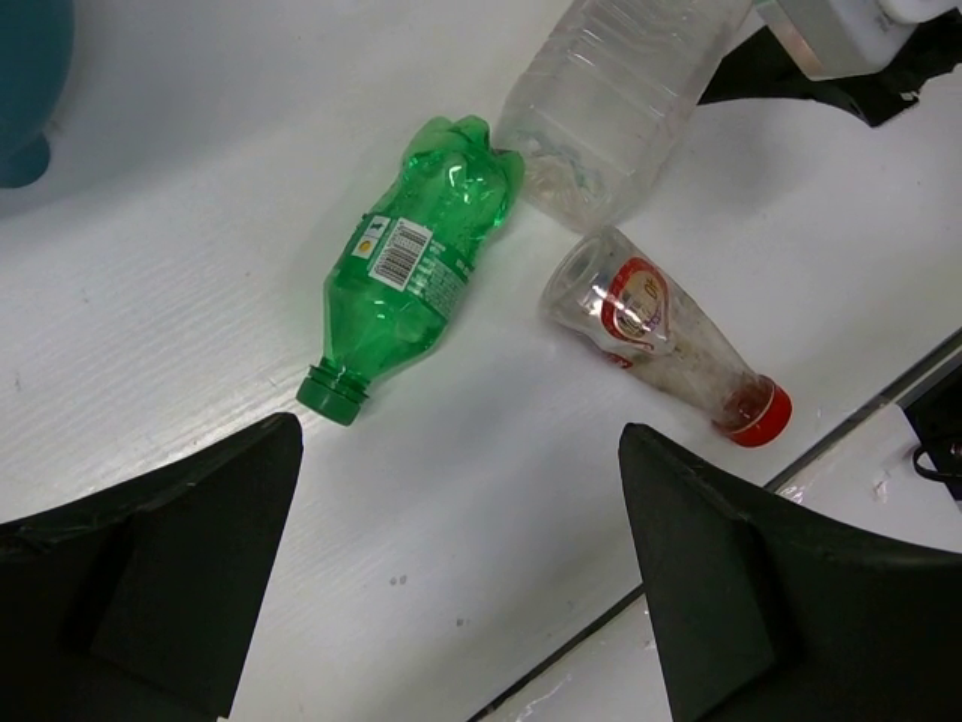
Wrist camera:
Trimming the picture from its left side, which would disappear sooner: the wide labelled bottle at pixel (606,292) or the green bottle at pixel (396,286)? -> the green bottle
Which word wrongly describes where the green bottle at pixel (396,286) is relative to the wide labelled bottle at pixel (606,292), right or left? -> right
